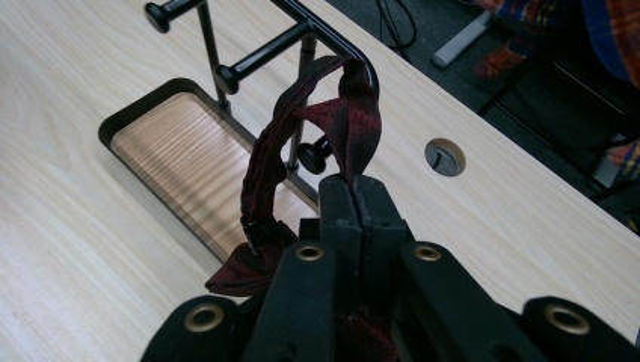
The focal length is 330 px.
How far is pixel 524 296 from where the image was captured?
316mm

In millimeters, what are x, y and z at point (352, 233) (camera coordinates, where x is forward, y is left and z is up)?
(78, -8, -12)

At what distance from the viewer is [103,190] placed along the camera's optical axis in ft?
0.95

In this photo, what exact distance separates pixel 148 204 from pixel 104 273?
6.5cm

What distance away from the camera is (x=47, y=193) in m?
0.28

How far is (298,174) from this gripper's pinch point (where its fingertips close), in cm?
20.5

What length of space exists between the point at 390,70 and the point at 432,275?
15.14 inches

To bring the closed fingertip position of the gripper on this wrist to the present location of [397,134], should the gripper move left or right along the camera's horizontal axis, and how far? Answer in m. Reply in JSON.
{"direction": "right", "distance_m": 0.079}

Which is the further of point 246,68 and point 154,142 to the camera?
point 154,142

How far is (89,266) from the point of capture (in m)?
0.26

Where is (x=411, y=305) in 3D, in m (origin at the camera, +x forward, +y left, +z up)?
(0.067, -0.019, -0.026)

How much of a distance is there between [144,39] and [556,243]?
50.1cm

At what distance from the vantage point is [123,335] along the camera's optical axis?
247mm

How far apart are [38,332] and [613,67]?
110.8cm

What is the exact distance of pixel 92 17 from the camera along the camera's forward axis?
1.195 feet

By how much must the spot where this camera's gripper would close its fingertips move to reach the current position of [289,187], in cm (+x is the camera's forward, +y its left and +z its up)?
(20.2, 3.8, 0.0)

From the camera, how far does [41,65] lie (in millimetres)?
330

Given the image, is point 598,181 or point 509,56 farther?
point 598,181

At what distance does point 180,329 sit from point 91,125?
0.33 meters

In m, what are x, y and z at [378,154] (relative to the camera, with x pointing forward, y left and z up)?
(0.355, -0.063, 0.028)

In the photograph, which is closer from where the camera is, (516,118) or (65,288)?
(65,288)

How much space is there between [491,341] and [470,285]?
0.044 ft

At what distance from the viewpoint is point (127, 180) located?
11.70 inches

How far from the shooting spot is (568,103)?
136.5 cm

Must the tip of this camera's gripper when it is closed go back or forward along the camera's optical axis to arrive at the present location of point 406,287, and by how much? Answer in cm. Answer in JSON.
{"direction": "back", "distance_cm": 4.4}

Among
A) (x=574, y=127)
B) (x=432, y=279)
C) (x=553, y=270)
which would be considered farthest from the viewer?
(x=574, y=127)

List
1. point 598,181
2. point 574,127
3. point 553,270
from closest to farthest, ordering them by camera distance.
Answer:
point 553,270 < point 598,181 < point 574,127
